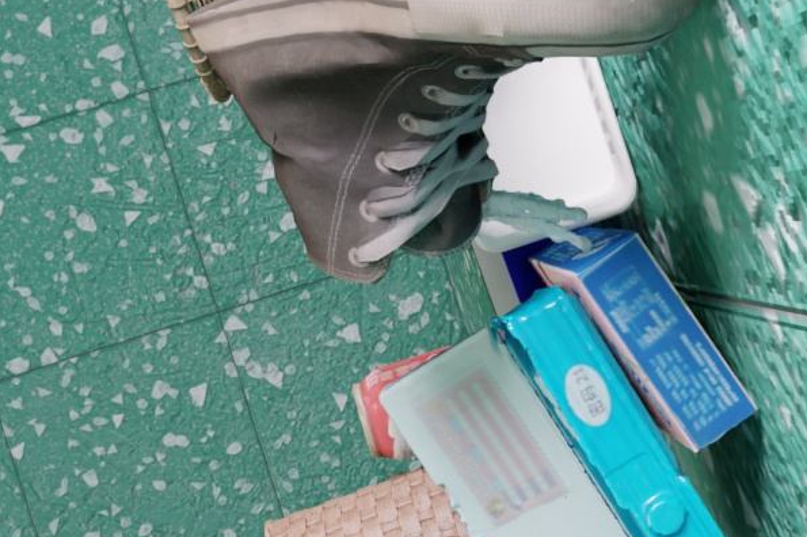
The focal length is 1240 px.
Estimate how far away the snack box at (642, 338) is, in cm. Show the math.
Endpoints: (581, 230), (731, 429)
Real size ≈ 11.1 cm
Size in the image = sqrt((731 - 581)^2 + (429 - 230)^2) = 249 px
Depth = focal length * real size / size in the image = 1240 * 11.1 / 249 = 55.3 cm
